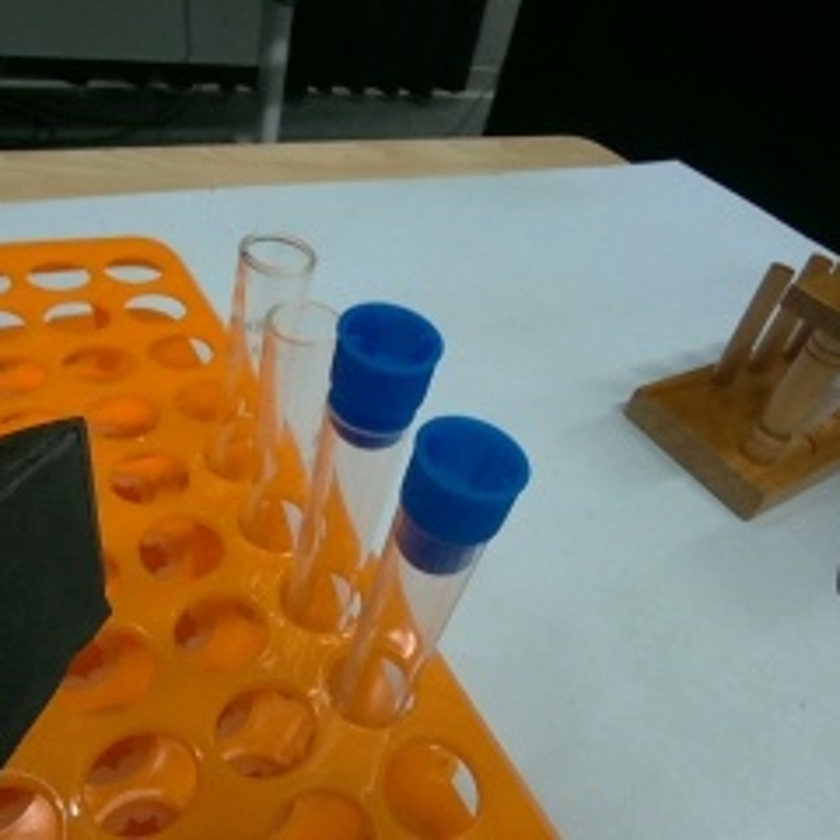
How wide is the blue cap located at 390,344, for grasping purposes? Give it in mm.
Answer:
14mm.
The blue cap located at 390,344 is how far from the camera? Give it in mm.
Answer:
116mm.
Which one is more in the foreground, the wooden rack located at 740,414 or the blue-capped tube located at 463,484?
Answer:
The blue-capped tube.
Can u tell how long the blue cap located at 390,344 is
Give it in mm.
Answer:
21mm.
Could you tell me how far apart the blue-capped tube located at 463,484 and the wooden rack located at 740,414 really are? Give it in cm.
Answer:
25.4cm.
